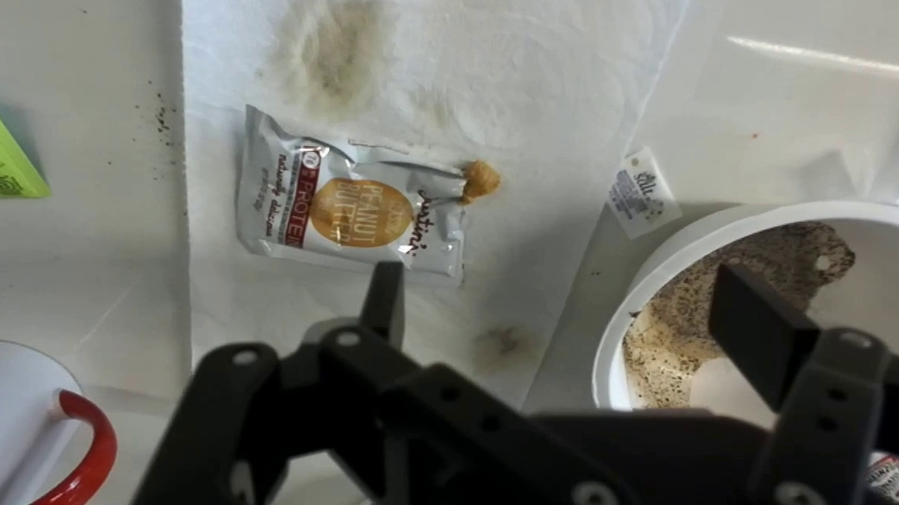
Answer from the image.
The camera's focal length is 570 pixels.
The white paper sheet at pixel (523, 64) and the small salt packet at pixel (642, 195) are 81 millimeters apart.
The white bowl at pixel (890, 283) and the peanut butter packet at pixel (359, 215) are 232 millimeters apart.
For the small salt packet at pixel (642, 195), the width is 26 millimeters.
The distance between the lens and the small salt packet at pixel (642, 195) is 254 millimeters.
